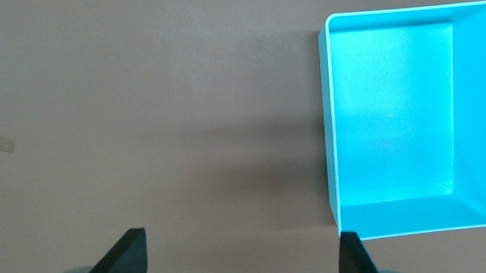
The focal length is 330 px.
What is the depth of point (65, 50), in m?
0.515
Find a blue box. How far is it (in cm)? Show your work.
Position in the image: (477, 110)
Edge pixels: (410, 9), (425, 232)
Size in pixels = sqrt((425 - 410)^2 + (232 - 9)^2) = 224 px
Actual size ≈ 31.8 cm
Depth = focal length * actual size / size in pixels = 330 * 31.8 / 224 = 46.8 cm
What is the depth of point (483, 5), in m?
0.436
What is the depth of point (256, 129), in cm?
54.5
